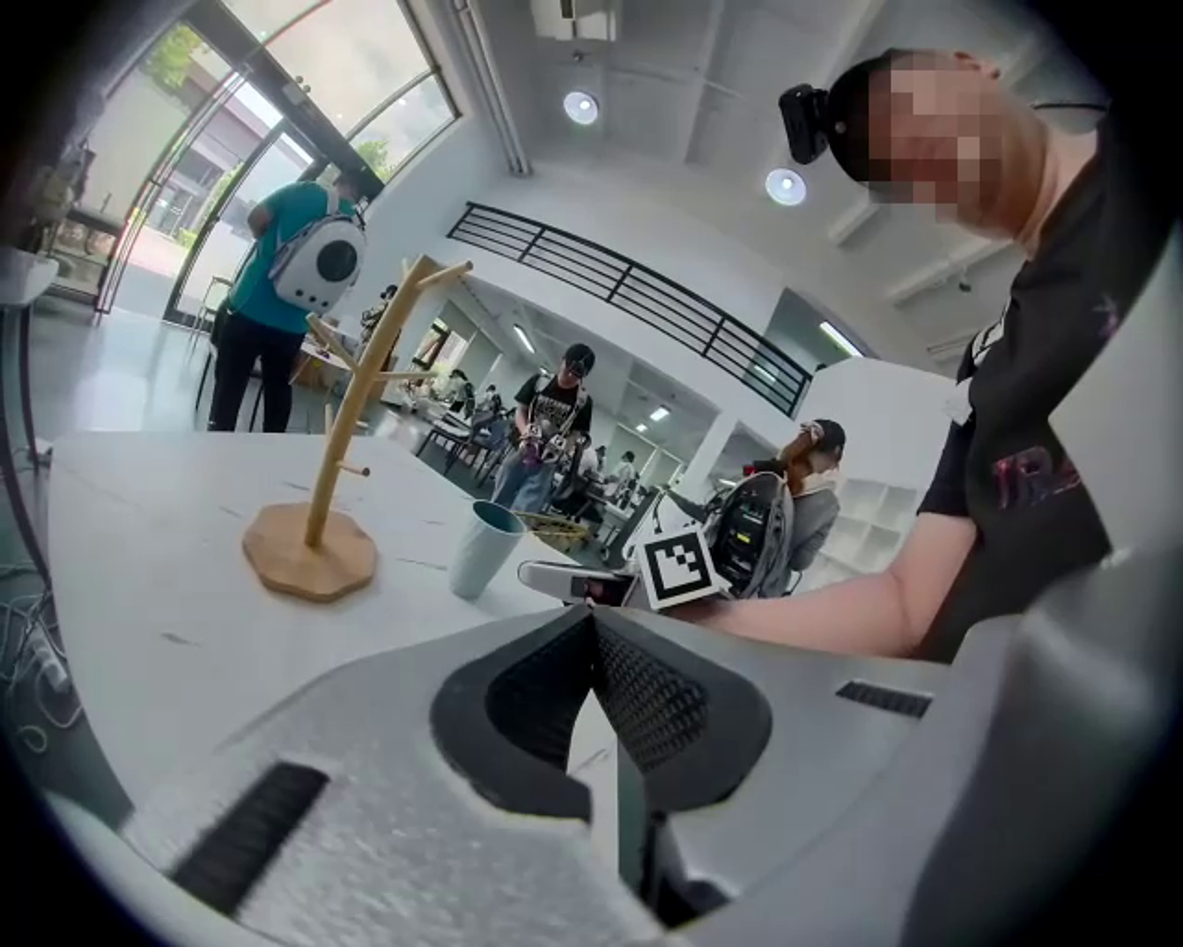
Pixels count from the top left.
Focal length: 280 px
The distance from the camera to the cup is 0.330 m.
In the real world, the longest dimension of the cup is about 0.133 m.
